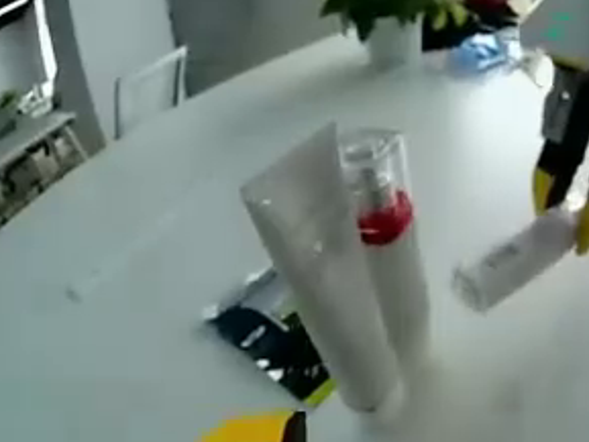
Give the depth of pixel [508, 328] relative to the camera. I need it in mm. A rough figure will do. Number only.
281

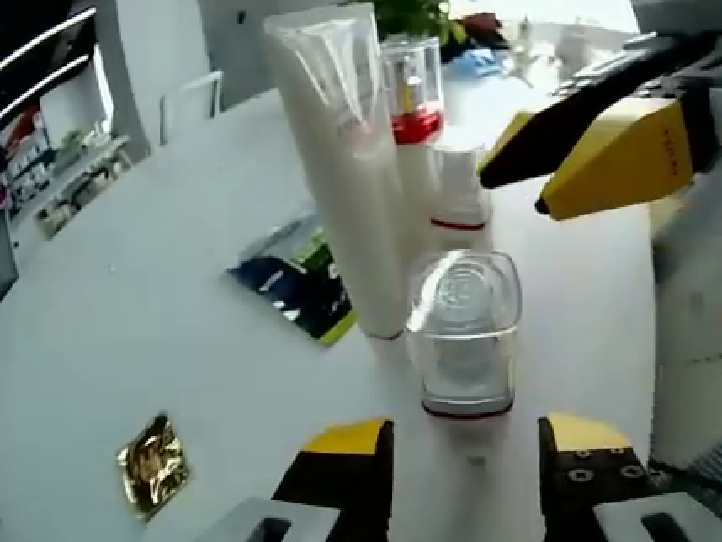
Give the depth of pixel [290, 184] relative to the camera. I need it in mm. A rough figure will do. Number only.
442

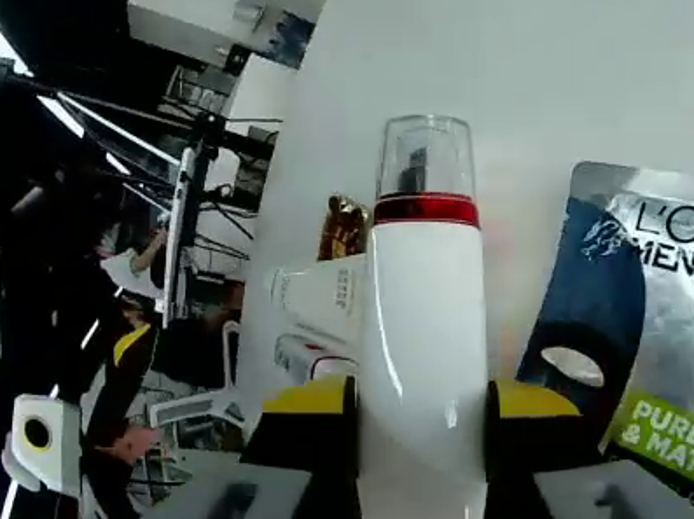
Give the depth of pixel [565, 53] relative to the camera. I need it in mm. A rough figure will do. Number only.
115

